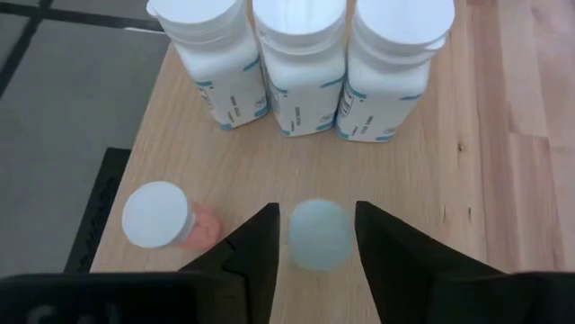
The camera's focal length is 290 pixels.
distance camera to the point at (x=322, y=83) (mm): 139
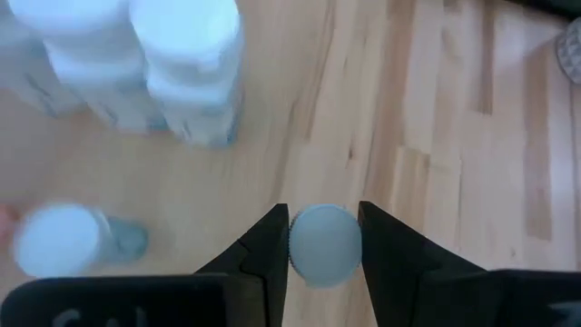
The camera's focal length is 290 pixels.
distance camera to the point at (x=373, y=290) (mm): 89
